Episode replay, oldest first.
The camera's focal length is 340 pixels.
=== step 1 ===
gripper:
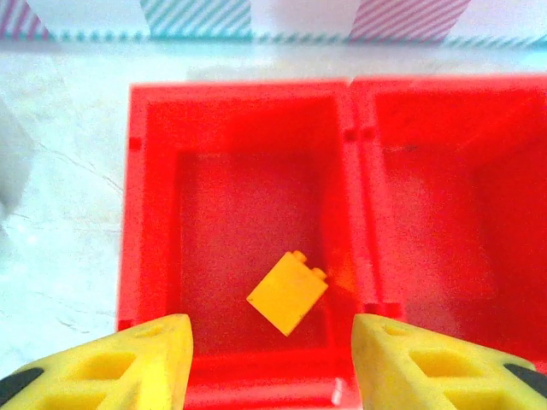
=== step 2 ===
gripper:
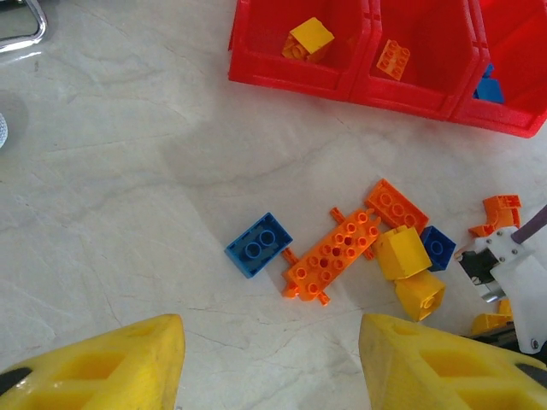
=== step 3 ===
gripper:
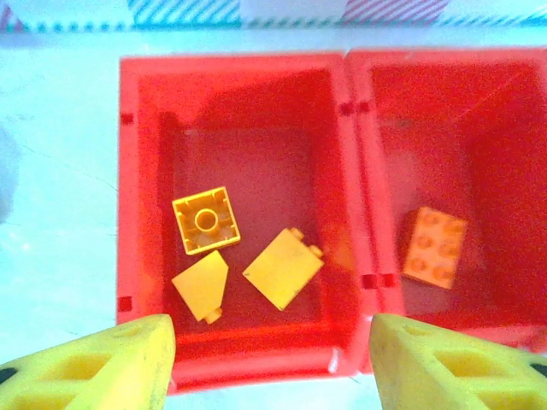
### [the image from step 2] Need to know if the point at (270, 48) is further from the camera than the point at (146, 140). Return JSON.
{"estimate": true}

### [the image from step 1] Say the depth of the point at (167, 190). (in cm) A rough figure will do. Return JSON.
{"estimate_cm": 21}

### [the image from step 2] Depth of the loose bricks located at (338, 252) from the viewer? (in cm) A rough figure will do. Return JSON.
{"estimate_cm": 30}

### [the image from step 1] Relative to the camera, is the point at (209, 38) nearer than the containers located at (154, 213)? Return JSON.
{"estimate": false}

